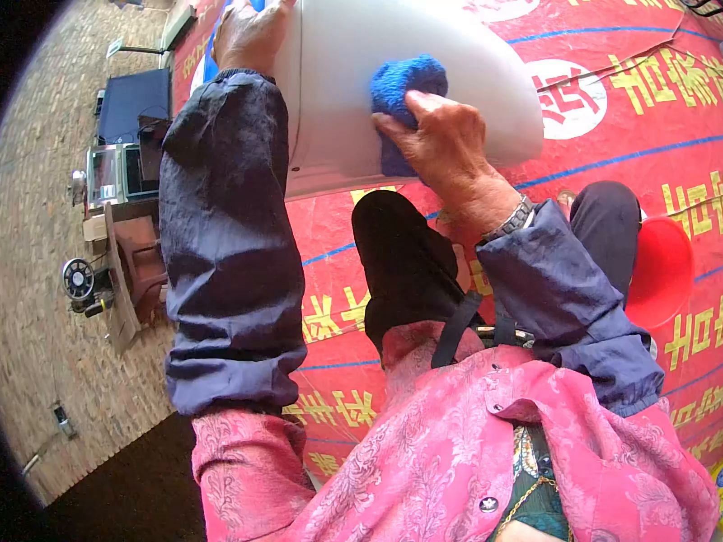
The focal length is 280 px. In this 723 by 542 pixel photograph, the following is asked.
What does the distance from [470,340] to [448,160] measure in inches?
9.35

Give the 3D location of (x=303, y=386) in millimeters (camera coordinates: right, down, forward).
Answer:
(-335, 634, 1430)

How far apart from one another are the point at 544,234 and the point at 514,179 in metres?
0.745

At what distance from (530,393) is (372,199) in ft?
1.468

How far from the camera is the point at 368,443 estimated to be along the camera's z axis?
180 mm

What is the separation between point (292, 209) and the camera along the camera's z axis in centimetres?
123.1

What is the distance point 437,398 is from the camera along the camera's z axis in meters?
0.220

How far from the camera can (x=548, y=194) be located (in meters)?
0.724

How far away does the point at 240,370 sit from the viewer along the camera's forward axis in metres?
0.173

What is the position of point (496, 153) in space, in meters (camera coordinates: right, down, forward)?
(0.437, -0.398, 0.792)

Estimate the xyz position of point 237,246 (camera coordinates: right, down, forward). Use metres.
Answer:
(-0.088, -0.017, 0.183)

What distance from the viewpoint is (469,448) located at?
0.153 metres

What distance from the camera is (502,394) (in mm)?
190

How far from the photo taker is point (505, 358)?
0.822ft

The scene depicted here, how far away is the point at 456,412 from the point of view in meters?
0.187

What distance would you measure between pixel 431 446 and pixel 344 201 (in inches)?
38.46
